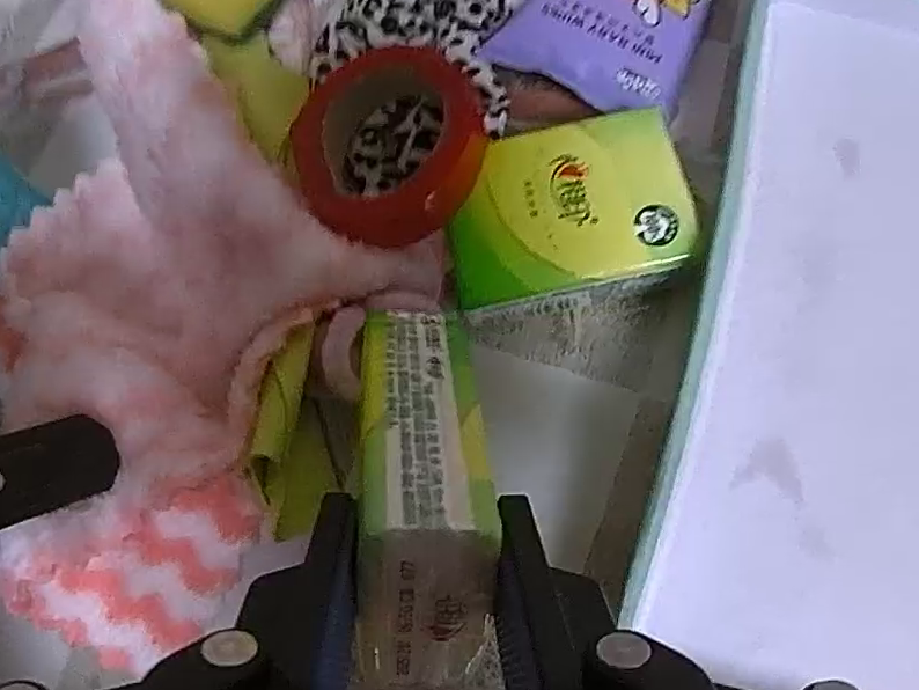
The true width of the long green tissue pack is 2.0 cm.
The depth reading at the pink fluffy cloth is 17.2 cm.
